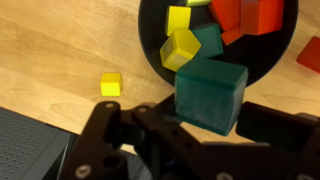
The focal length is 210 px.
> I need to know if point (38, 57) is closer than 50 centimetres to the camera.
Yep
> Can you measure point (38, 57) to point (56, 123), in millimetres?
roughly 111 millimetres
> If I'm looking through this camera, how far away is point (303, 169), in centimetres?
About 7.3 centimetres.
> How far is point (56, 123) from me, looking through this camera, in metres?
Estimated at 0.352 metres.
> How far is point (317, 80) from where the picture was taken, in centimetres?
About 32.7 centimetres from the camera.
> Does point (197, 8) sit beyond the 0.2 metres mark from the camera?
Yep
